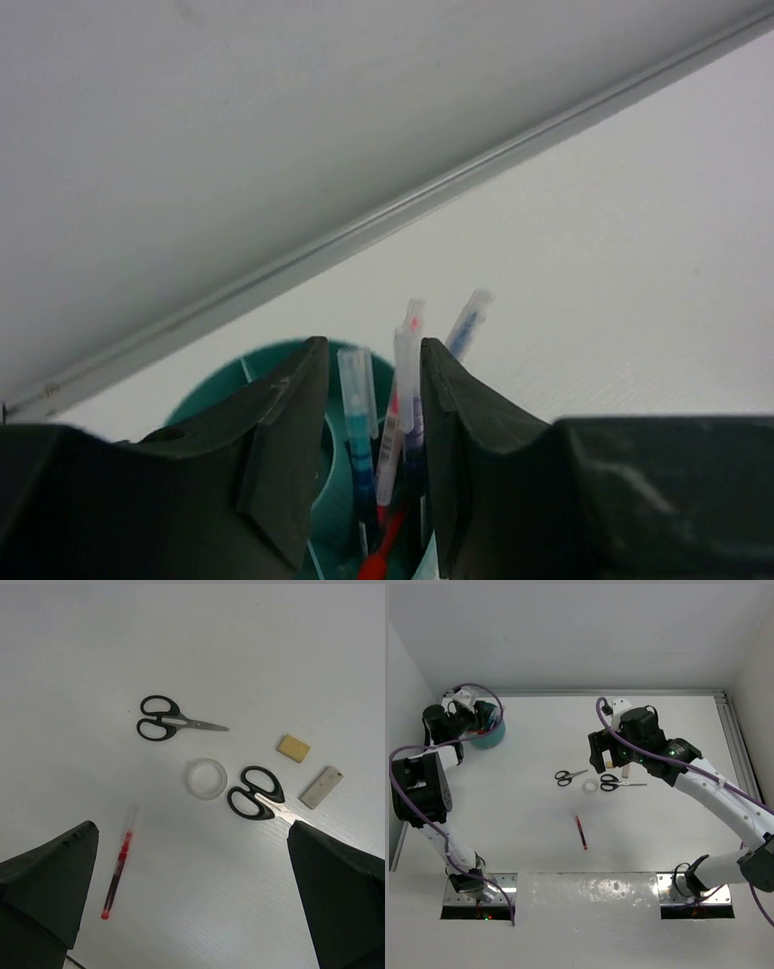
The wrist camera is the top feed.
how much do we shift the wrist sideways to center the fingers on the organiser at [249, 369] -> left by 0.072 m
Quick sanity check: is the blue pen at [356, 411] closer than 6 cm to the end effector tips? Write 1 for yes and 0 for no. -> 0
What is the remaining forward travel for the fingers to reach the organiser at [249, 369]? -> 0.051 m
